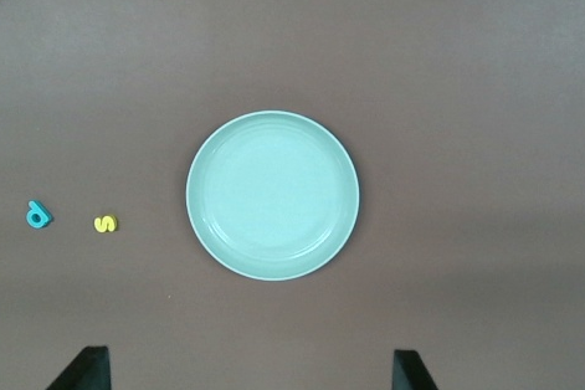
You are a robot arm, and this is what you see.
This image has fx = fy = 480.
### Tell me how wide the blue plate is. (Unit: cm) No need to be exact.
20

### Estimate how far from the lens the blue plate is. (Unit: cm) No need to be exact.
57

